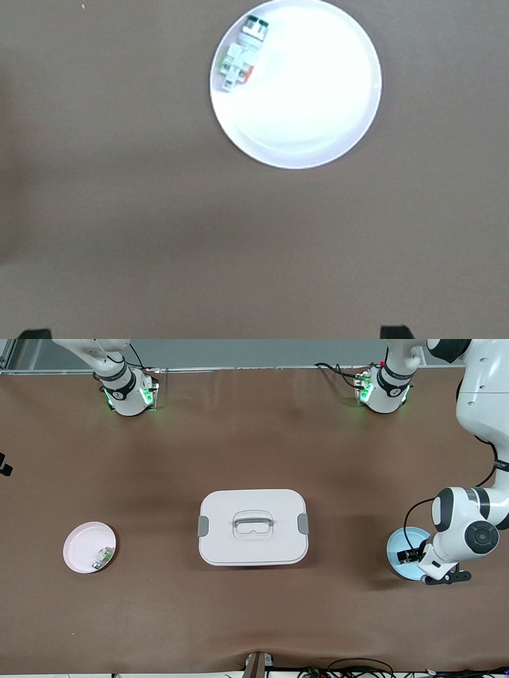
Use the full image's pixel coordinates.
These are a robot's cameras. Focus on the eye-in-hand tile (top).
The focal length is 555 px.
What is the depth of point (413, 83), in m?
0.606
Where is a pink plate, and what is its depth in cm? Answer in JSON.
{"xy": [296, 86], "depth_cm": 61.0}
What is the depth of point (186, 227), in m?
0.643
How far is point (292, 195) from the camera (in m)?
0.630
